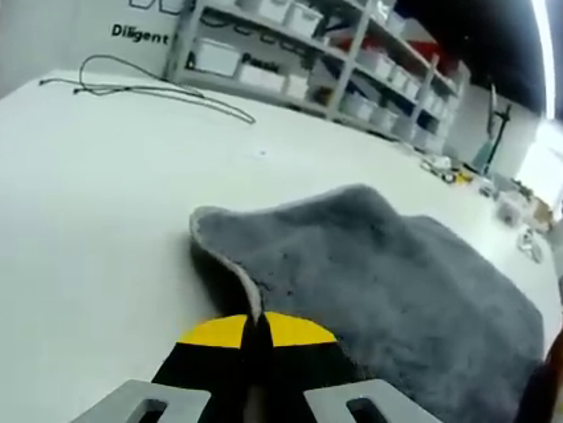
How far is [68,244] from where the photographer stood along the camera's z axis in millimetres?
151

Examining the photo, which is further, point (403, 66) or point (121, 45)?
point (403, 66)

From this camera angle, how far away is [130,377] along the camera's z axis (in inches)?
4.10

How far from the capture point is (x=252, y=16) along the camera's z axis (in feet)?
5.676

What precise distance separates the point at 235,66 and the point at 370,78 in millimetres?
1971

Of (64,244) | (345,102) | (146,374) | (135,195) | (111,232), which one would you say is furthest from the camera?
(345,102)

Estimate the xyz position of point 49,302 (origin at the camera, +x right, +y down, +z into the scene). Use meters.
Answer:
(-0.127, 0.055, 0.111)

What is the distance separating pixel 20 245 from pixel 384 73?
3424mm

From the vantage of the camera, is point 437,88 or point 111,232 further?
point 437,88

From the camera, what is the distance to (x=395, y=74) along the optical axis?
9.503 ft

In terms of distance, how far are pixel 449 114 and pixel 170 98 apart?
207.69 inches

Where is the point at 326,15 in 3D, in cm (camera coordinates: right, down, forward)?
(56.8, -218.7, 258.8)

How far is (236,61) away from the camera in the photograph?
7.188 ft

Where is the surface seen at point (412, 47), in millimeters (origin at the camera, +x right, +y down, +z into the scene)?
(2202, -2574, 3618)

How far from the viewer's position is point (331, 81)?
318.9 centimetres

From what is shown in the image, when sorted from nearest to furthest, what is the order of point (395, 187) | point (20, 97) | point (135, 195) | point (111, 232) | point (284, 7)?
point (111, 232)
point (135, 195)
point (20, 97)
point (395, 187)
point (284, 7)

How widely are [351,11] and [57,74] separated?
274.9 centimetres

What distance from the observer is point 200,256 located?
20.1 centimetres

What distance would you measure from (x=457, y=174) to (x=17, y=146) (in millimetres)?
1440

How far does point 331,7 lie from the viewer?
2.387m

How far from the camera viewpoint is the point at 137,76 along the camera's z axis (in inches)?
83.11

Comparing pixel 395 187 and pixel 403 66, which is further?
pixel 403 66

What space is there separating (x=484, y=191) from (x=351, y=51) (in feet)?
5.946
